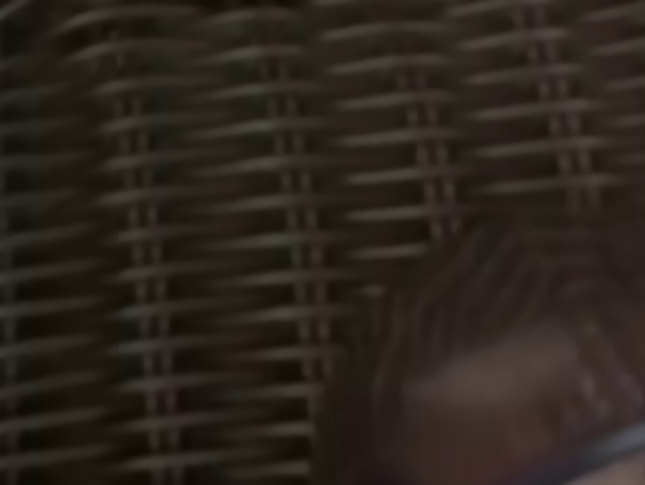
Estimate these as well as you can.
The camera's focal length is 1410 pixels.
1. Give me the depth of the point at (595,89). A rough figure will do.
About 240mm.
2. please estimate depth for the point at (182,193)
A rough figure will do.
Roughly 239mm from the viewpoint.
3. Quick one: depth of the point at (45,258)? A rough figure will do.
Somewhere near 238mm.
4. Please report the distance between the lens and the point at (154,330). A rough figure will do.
Looks like 236mm.
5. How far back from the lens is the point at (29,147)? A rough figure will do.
240mm from the camera.
